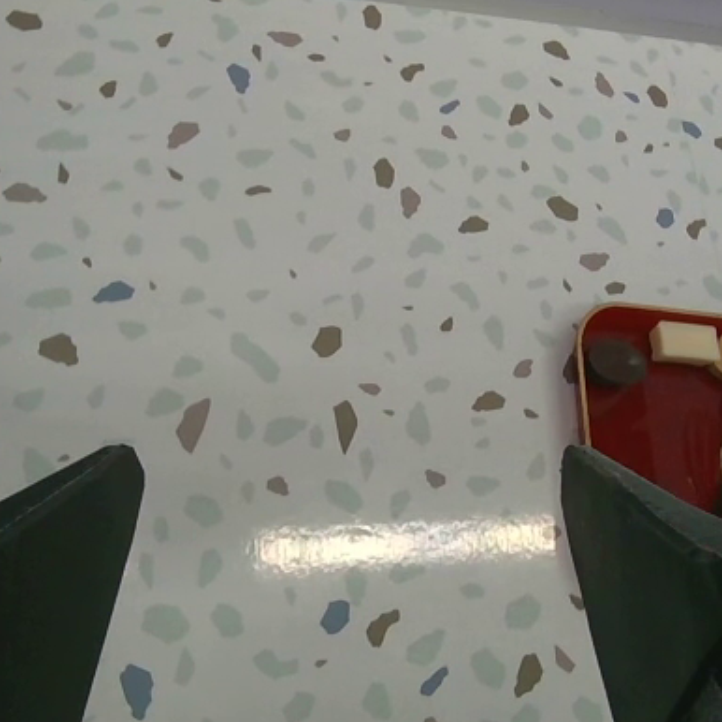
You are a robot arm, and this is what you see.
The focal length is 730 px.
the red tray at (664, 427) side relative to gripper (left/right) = right
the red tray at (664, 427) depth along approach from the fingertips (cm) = 15
